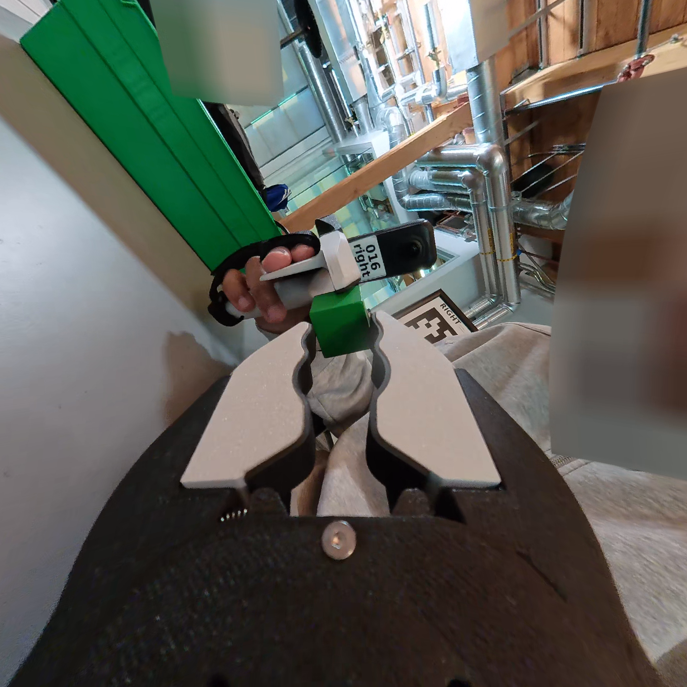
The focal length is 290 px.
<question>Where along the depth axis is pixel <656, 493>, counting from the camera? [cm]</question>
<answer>21.1cm</answer>
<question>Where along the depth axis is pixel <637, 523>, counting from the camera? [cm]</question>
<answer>20.4cm</answer>
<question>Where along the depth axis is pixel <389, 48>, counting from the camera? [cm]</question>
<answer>346.0cm</answer>
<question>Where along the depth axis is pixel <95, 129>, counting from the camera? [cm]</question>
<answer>27.8cm</answer>
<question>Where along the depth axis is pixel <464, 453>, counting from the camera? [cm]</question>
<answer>6.9cm</answer>
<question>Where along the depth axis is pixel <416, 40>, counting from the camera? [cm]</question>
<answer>300.3cm</answer>
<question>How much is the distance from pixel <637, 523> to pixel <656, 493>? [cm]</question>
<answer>2.8cm</answer>
